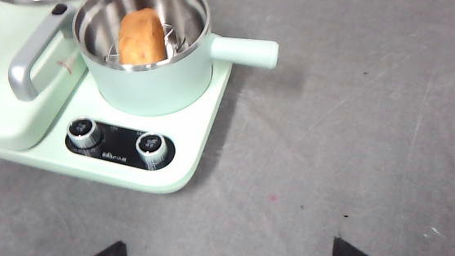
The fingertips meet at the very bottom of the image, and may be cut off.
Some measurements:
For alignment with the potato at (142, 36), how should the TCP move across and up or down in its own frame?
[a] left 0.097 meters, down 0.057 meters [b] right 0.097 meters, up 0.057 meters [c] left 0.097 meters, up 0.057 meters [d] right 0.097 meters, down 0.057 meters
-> c
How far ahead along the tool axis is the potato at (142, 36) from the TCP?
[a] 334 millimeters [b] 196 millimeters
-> a
